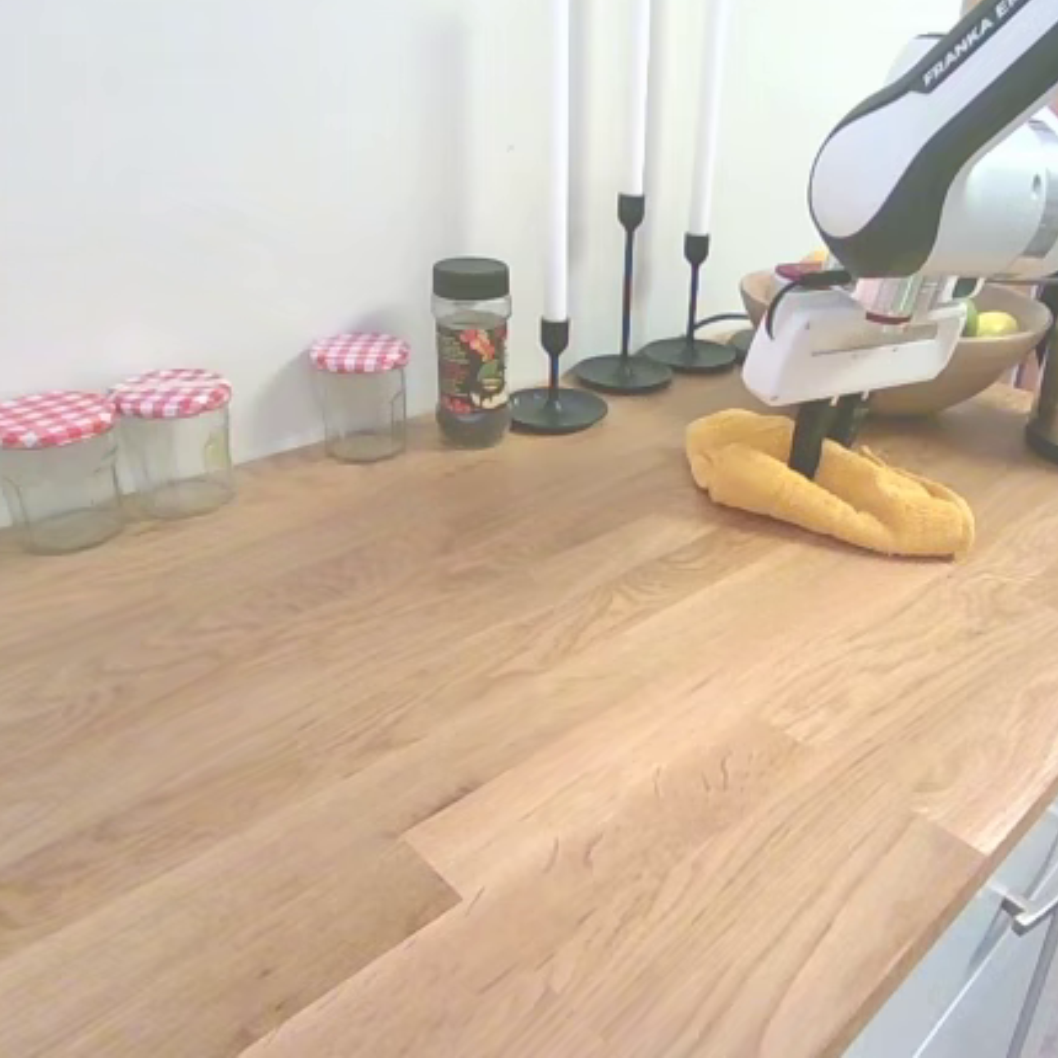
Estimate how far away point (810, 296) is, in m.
0.667
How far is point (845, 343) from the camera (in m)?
0.698
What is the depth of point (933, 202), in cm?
51.1
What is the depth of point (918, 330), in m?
0.743
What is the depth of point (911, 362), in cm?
75.6
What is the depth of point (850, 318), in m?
0.681
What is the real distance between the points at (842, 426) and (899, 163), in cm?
28.9
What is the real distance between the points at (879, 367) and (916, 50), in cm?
22.6
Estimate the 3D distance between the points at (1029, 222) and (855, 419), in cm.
24.6
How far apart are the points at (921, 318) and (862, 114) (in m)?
0.232
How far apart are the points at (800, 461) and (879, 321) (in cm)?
14.0
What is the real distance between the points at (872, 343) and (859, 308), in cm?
4.3
